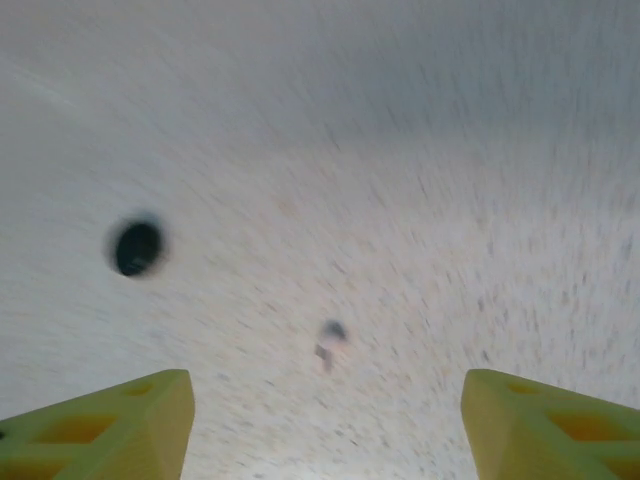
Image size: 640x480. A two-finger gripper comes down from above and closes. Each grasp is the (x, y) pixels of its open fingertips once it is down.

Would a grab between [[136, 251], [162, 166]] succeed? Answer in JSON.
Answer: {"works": false, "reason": "finger_hits_object"}

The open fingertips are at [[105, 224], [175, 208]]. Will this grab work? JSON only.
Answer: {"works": false, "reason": "slips"}

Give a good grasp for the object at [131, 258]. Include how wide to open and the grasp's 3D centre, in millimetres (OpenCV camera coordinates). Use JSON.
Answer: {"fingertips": [[133, 289], [149, 212]], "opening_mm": 68, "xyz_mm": [-155, 6, 337]}

